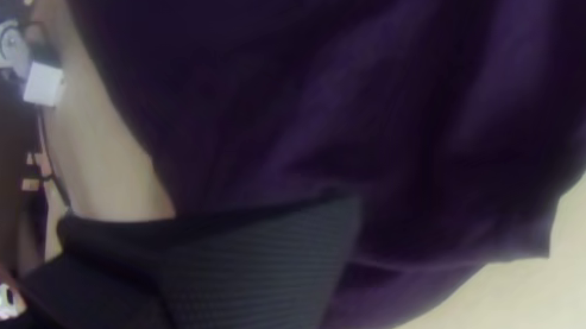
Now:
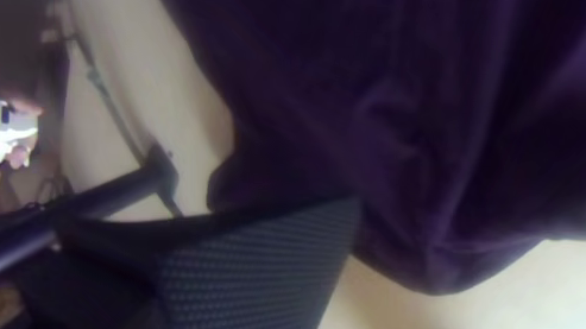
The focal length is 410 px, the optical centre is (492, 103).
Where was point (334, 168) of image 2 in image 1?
hidden
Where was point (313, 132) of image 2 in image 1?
hidden
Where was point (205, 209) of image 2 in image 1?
hidden
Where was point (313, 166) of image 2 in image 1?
hidden
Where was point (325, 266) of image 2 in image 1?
on the gripper
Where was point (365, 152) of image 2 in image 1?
hidden
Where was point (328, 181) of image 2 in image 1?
hidden
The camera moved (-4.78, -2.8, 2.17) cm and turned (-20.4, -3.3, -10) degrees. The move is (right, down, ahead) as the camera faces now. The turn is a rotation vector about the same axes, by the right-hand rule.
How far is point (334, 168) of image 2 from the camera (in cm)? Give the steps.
Match in image 1: hidden, so can't triangulate
Depth ≈ 20.0 cm
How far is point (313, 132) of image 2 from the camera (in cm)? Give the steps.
Match in image 1: hidden, so can't triangulate
Depth ≈ 20.7 cm
